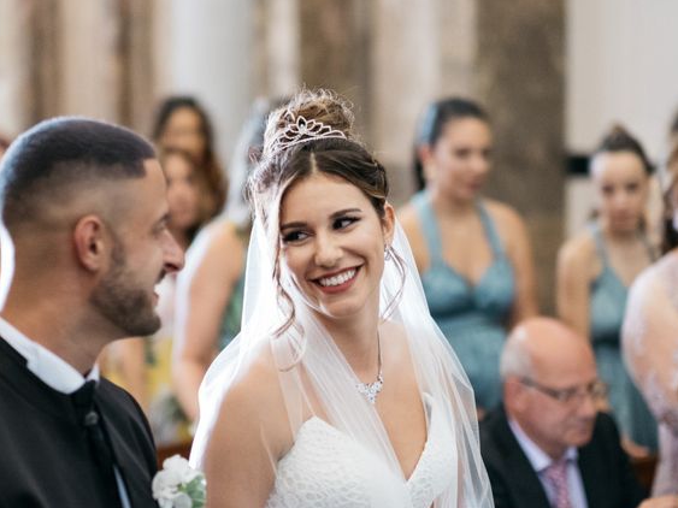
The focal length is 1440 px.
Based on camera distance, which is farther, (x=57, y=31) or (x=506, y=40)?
(x=57, y=31)

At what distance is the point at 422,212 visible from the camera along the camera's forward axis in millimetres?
5849

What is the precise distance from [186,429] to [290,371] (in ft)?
8.58

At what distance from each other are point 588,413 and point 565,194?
3796 mm

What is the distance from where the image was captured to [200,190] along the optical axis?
7013 millimetres

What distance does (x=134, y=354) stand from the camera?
21.1 feet

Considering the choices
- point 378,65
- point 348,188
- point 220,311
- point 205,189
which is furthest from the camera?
point 378,65

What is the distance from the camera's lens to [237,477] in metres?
3.09

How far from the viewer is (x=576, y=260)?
5.96 metres

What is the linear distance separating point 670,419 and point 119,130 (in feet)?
8.41

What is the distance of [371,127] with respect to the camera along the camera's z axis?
8759 mm

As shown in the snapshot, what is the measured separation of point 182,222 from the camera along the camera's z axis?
690cm

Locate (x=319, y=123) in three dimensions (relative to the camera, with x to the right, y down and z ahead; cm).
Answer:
(-5, -31, 340)

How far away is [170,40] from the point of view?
42.0 feet

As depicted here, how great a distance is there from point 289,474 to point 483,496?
0.67m

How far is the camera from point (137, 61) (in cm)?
1349

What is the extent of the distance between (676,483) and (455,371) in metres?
1.25

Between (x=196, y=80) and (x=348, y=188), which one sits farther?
(x=196, y=80)

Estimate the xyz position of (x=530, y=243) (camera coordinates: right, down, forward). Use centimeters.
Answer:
(106, -6, 799)

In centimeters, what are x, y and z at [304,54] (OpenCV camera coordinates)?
(-22, -127, 920)

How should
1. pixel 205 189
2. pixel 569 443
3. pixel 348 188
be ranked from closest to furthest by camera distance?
pixel 348 188 < pixel 569 443 < pixel 205 189

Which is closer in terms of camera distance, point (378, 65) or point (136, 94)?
point (378, 65)

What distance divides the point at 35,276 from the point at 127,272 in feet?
0.52
